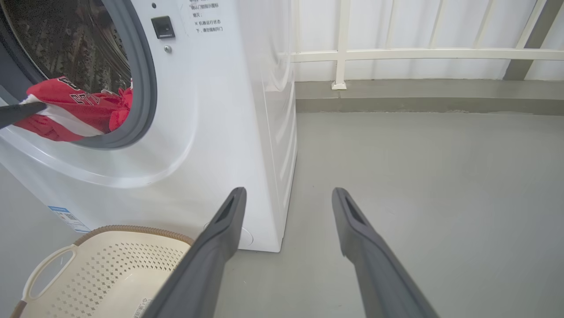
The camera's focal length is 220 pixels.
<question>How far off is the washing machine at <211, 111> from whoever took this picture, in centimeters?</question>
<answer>26.4 cm or so.</answer>
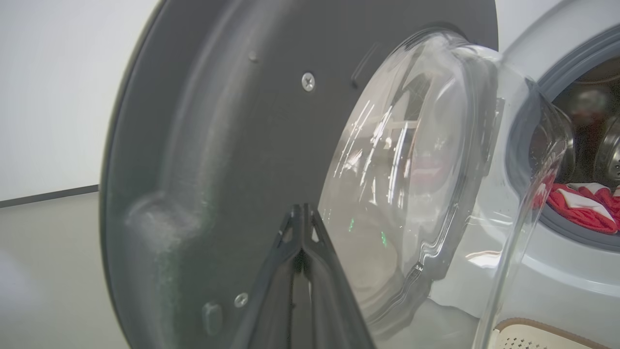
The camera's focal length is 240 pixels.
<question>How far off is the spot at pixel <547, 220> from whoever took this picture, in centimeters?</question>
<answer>37.7 cm or so.</answer>
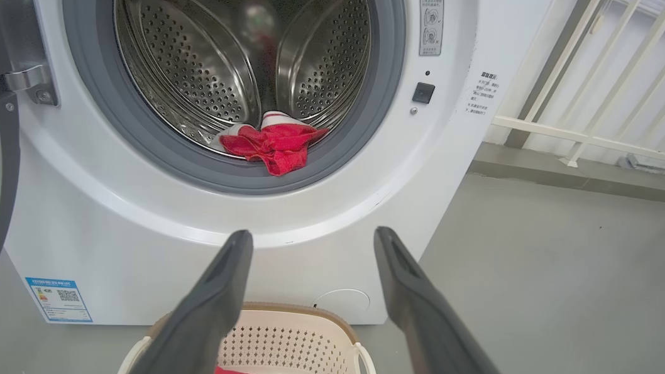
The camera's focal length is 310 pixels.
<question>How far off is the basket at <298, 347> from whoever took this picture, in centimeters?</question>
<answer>47.6 cm or so.</answer>
